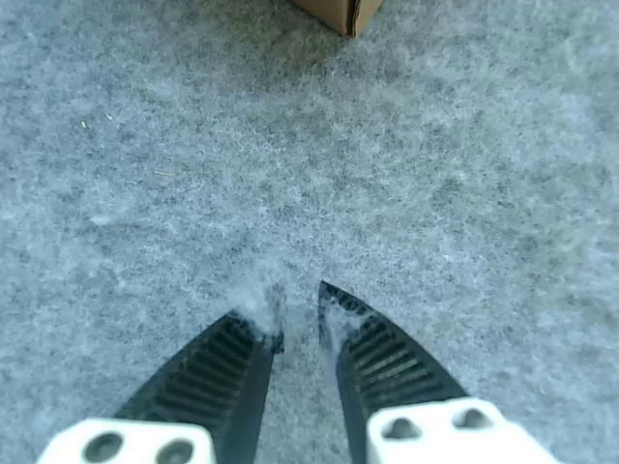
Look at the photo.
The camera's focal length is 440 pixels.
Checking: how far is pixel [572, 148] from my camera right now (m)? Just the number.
0.126
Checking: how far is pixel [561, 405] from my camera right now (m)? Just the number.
0.123
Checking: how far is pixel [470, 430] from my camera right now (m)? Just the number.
0.072
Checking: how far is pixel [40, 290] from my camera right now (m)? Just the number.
0.137
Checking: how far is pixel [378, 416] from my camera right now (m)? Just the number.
0.075
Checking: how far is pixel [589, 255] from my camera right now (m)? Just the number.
0.124
